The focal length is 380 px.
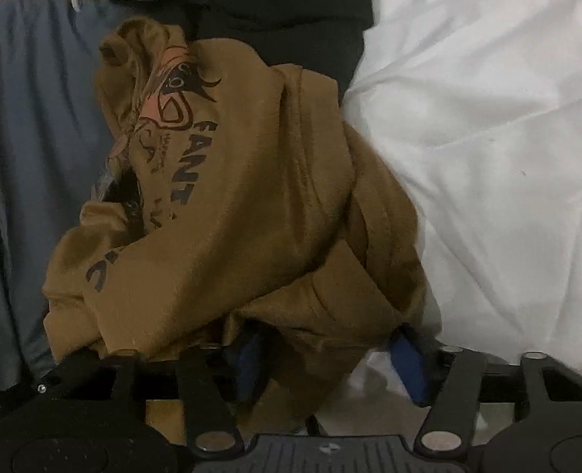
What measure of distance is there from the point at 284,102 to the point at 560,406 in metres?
0.128

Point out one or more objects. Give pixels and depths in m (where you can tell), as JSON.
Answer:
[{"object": "duvet", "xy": [0, 146]}, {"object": "brown shirt", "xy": [243, 198], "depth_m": 0.130}, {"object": "white sheet", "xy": [542, 69], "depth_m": 0.102}]

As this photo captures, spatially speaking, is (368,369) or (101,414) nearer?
(101,414)

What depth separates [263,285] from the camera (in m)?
0.131

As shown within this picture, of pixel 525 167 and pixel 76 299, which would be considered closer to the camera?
pixel 525 167

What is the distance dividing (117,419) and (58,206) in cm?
34.9

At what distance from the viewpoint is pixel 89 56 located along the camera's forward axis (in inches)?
12.24

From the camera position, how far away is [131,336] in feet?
0.391

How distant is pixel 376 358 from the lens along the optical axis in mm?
131

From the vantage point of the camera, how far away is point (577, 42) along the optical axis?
92mm

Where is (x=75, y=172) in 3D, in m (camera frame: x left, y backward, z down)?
(0.218, -0.337, -0.063)

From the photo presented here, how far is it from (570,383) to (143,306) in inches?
5.02

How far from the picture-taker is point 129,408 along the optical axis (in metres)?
0.065

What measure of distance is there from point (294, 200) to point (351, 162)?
0.081 feet

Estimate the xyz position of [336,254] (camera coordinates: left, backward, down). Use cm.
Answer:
(-1.5, -13.0, 0.6)

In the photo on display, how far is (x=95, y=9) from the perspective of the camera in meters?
0.303

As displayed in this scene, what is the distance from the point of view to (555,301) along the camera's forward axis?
85 millimetres

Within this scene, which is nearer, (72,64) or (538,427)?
(538,427)
